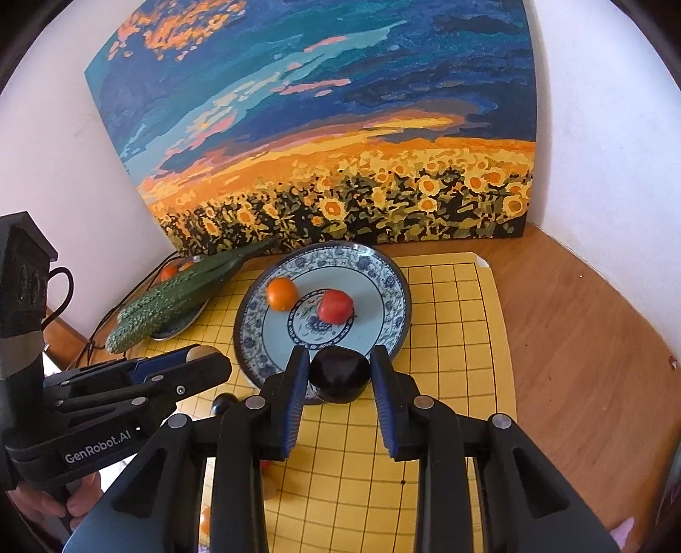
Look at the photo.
**The red fruit @ x=334, y=309: how wide? Round it.**
Around 3cm, I'd say.

**How wide is the orange @ x=282, y=292, for grasping purposes? Round it.**
roughly 3cm

**depth of the blue-and-white plate @ x=266, y=334
Round it.**
It's 25cm away.

